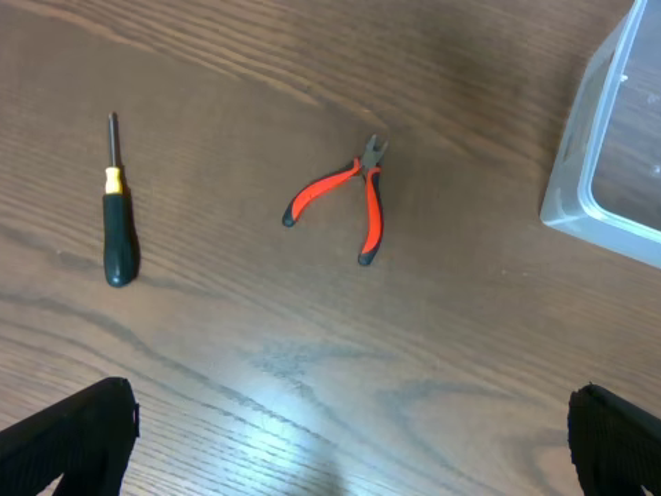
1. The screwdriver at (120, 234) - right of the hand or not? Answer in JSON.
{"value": false}
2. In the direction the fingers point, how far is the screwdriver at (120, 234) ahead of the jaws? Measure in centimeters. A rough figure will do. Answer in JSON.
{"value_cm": 26}
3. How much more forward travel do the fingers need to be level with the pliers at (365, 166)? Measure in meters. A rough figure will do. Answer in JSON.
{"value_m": 0.30}
